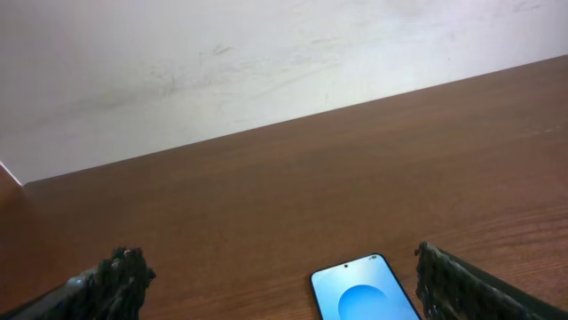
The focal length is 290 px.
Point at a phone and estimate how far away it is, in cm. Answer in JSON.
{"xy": [359, 293], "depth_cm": 25.2}
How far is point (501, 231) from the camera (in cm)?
28.3
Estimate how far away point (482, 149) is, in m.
0.400
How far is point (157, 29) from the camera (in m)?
0.510
